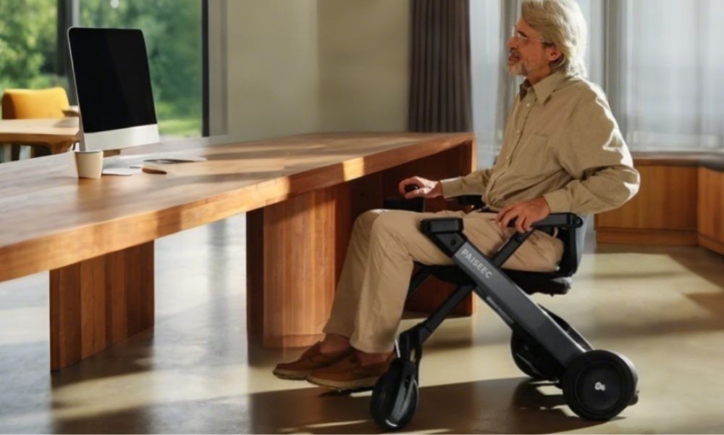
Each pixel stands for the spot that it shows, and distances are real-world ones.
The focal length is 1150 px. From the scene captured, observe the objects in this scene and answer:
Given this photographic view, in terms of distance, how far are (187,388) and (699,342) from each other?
193 centimetres

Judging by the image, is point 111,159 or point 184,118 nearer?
point 111,159

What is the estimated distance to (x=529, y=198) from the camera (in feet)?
11.3

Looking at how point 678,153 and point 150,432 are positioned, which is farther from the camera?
point 678,153

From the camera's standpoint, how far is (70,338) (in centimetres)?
393

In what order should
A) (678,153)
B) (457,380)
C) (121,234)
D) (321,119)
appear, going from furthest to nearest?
(321,119), (678,153), (457,380), (121,234)

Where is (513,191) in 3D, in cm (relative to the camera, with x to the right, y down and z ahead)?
(46, -8, 346)

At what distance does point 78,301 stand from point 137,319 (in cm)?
47

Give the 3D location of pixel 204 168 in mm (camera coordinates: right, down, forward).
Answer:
(-455, -141, 3332)

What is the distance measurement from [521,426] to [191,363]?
1.26 meters

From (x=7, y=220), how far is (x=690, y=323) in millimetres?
3196

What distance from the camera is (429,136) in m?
4.77

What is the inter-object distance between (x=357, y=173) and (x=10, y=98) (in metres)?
4.78

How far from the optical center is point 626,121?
8.58 meters

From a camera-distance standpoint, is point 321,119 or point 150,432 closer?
point 150,432

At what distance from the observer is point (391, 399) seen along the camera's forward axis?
3.15m

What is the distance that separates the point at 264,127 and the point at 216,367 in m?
4.80

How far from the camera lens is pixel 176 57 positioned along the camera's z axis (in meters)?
9.63

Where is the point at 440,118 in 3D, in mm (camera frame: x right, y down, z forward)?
(621, -781, 9117)

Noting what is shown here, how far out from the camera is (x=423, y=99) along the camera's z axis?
9.17 m

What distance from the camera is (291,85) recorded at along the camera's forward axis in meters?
8.89

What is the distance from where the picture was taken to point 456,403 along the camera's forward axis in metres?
3.44

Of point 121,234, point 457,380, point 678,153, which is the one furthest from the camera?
point 678,153
